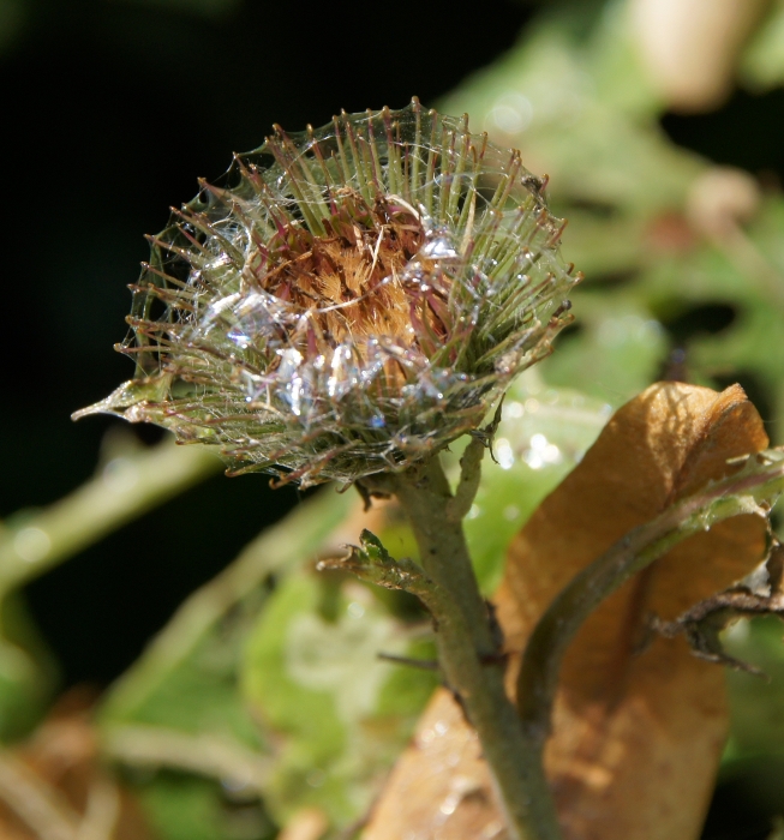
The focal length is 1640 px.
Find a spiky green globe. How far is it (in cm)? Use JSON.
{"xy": [345, 298], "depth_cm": 10.6}
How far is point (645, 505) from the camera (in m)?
0.110
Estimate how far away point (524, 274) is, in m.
0.105
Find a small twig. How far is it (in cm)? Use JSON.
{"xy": [472, 468], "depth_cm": 10.1}
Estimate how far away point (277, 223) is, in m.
0.108
